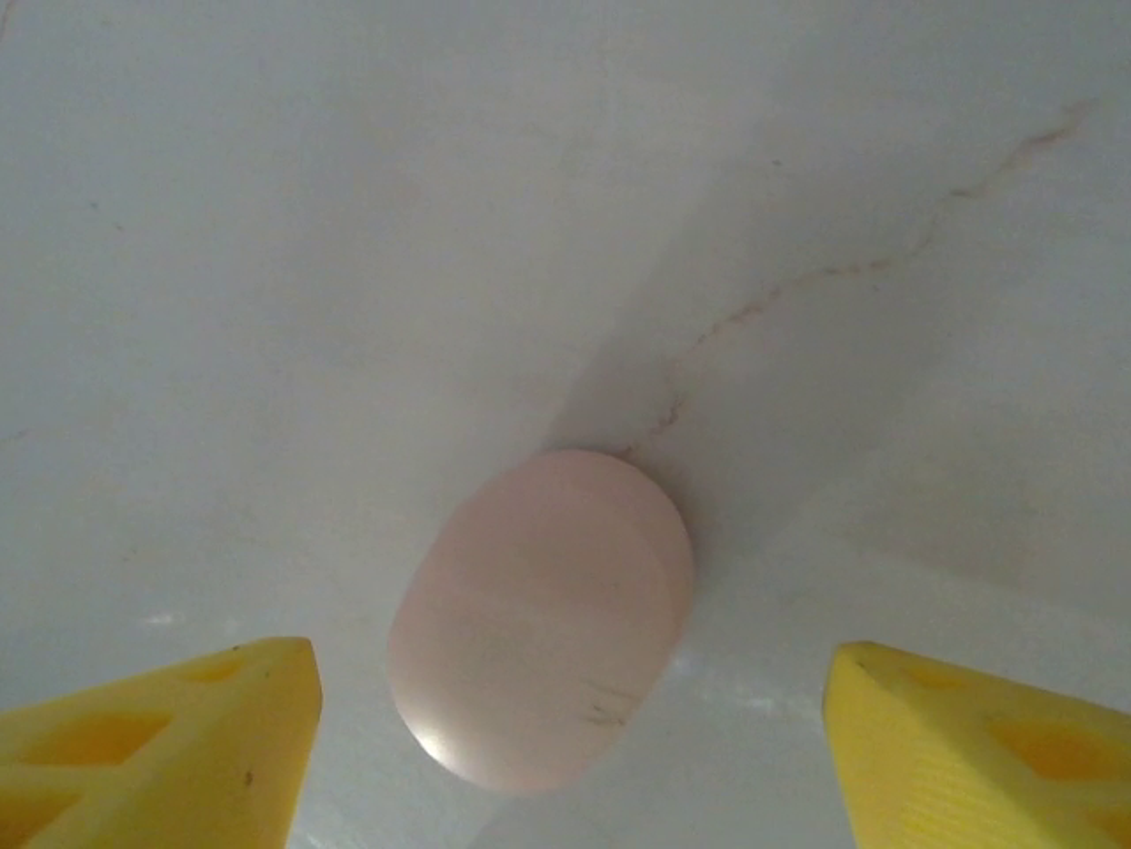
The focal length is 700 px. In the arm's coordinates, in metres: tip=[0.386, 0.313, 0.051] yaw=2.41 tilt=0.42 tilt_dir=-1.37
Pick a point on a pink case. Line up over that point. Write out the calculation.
Pink case: at (539, 602)
Spot straight below the gripper: (594, 636)
Error right in the image ≈ -0.009 m
Error up in the image ≈ 0.004 m
Image right, in the arm's axes = (cos(yaw), sin(yaw)) = (cos(2.41), sin(2.41)) = (-0.744, 0.668)
Image up, in the arm's axes = (-sin(yaw), cos(yaw)) = (-0.668, -0.744)
Move = error right · image right + error up · image up = -0.009 · (-0.744, 0.668) + 0.004 · (-0.668, -0.744) = (0.004, -0.009) m
Goal = tip + move = (0.386, 0.313) + (0.004, -0.009) = (0.390, 0.304) m
Distance to move = √(0.004² + (-0.009)²) = 0.010 m
Lined up already (within 0.02 m)? 0.010 < 0.02, so yes
